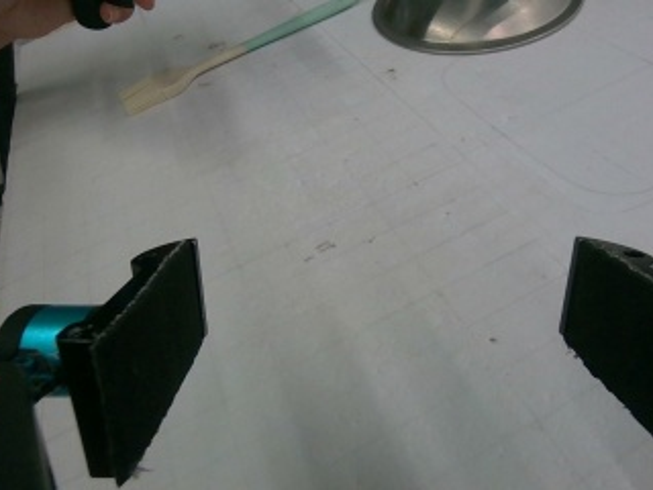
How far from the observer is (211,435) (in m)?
0.162

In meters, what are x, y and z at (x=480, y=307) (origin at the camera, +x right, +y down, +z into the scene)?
(0.060, 0.024, 0.172)

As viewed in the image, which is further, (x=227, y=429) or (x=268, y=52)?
(x=268, y=52)

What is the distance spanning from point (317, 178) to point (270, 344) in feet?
0.315

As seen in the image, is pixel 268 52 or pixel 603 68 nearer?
pixel 603 68

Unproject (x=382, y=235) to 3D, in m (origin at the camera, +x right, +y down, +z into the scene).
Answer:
(0.026, -0.004, 0.204)

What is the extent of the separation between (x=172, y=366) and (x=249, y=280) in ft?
0.400

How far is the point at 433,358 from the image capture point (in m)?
0.163

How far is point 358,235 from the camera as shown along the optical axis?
0.680ft

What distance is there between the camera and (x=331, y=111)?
0.274 m

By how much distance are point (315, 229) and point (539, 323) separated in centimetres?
10.6

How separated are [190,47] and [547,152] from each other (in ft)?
0.962

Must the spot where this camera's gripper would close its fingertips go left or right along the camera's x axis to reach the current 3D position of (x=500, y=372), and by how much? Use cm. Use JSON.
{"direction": "right", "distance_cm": 5.0}

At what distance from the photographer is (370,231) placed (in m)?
0.207

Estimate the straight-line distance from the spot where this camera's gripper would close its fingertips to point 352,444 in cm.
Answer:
7.2

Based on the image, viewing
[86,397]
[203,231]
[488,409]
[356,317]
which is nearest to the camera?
[86,397]

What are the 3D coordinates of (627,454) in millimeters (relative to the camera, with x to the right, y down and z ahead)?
(91, 64, 131)

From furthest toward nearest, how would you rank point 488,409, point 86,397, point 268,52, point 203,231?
1. point 268,52
2. point 203,231
3. point 488,409
4. point 86,397

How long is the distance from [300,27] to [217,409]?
29.7 cm

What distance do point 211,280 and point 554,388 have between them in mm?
148

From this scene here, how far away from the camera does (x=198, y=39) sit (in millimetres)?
374

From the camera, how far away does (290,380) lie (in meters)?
0.169

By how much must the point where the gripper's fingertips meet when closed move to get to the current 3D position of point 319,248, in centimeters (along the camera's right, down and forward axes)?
(-1.5, -0.5, 9.5)

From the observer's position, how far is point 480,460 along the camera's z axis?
139mm

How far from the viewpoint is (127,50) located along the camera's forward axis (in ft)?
1.281

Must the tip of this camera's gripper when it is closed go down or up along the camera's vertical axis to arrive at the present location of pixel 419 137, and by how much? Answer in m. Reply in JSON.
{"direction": "up", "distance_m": 0.065}

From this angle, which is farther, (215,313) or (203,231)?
(203,231)
